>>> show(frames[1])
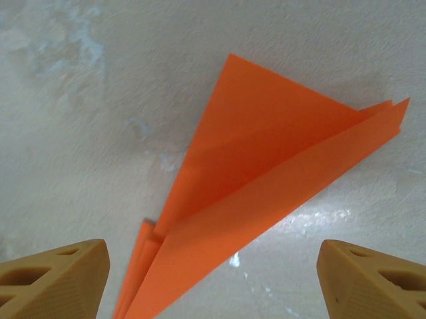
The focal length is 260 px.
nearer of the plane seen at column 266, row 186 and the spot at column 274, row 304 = The plane seen at column 266, row 186.
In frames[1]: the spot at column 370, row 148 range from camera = 113 millimeters.
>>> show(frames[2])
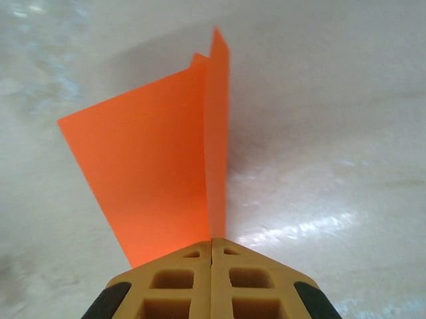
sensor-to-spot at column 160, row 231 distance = 118 millimeters.
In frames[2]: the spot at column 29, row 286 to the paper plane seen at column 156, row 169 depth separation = 81 millimeters.
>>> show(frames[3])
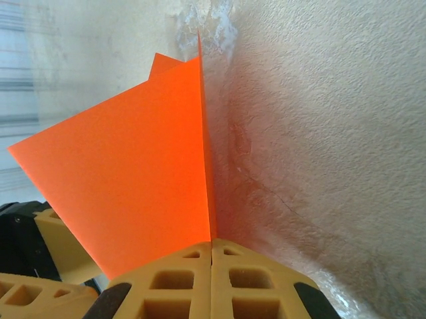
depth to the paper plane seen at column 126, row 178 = 107 millimeters.
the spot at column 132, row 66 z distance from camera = 174 millimeters.
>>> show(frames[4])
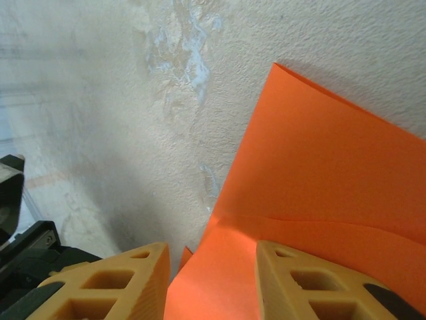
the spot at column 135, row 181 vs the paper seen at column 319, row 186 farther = The spot at column 135, row 181.
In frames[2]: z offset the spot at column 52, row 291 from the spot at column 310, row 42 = 63 millimeters.
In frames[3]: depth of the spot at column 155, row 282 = 68 millimeters.
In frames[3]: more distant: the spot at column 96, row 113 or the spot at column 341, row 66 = The spot at column 96, row 113.
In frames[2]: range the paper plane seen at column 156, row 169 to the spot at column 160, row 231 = 28 millimeters.
